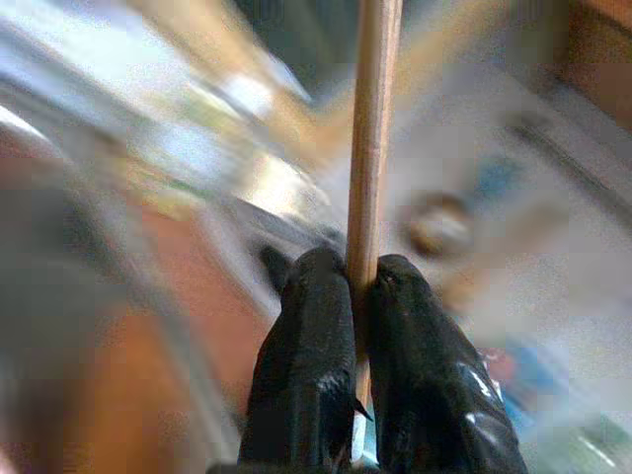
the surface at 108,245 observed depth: 29.6 centimeters
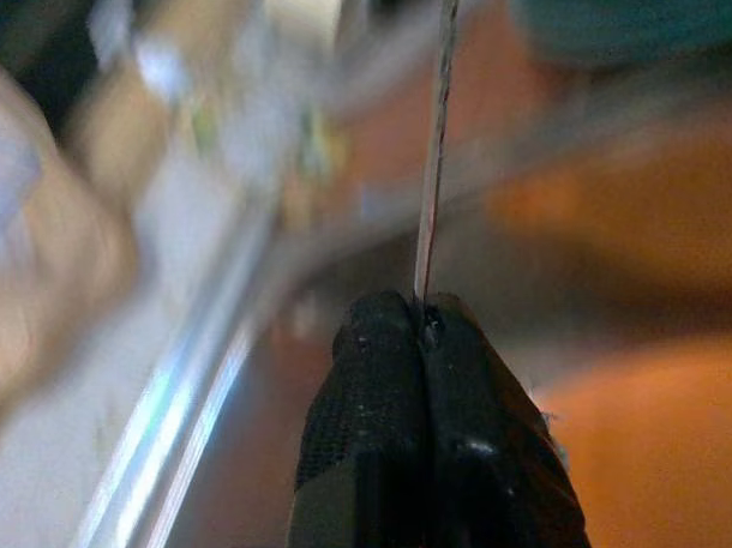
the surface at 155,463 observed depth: 35.0 centimeters
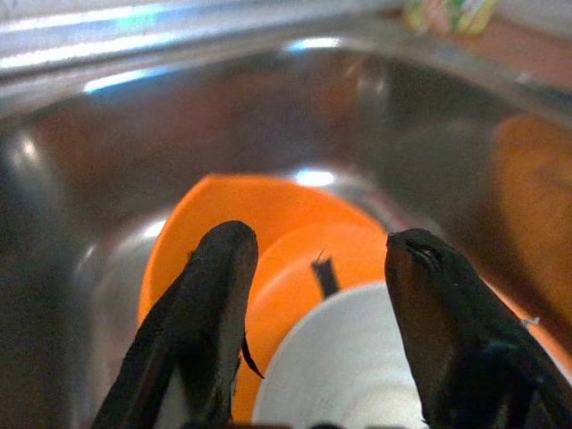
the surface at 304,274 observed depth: 27.6 centimeters
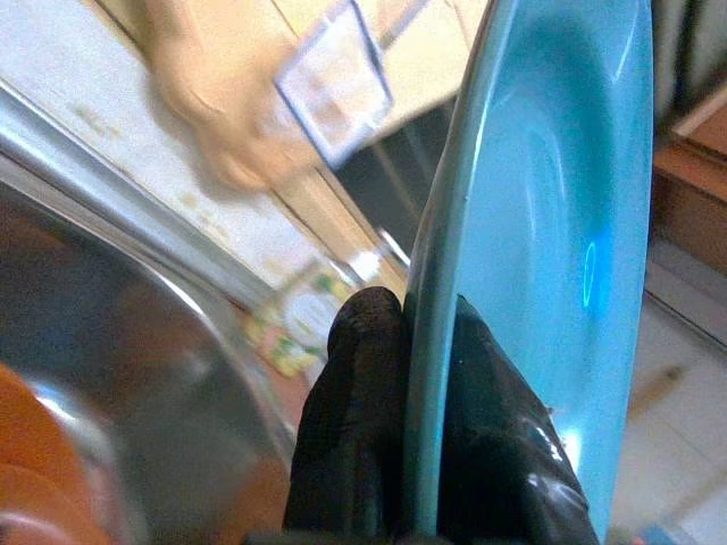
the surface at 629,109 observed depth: 17.5 centimeters
